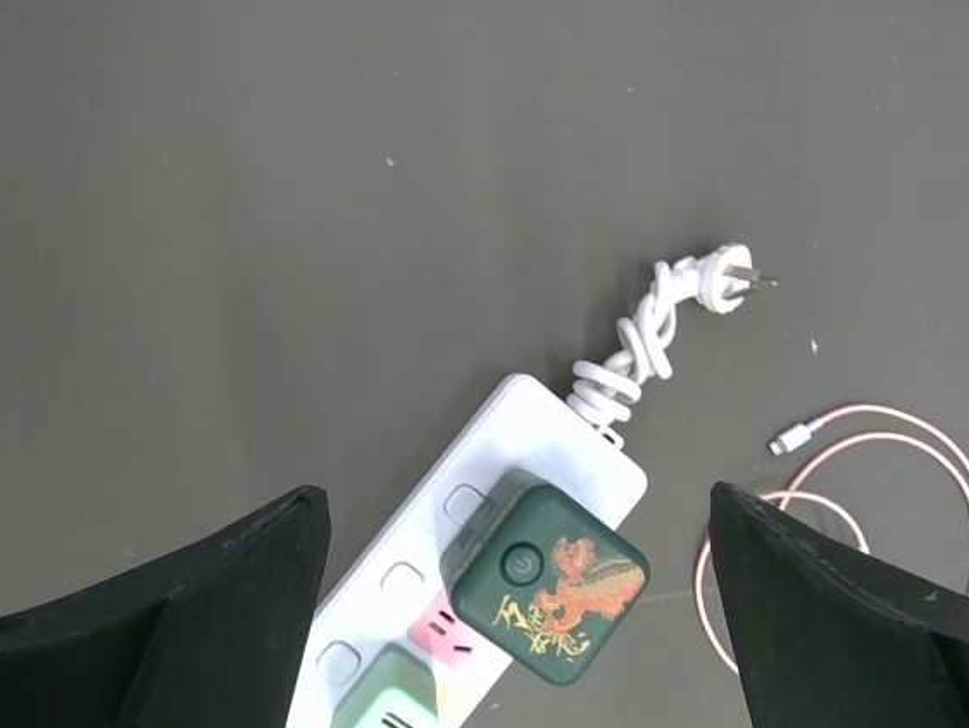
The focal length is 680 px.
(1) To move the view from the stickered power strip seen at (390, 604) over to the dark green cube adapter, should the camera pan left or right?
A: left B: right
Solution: B
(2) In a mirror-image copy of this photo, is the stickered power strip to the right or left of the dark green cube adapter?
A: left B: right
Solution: B
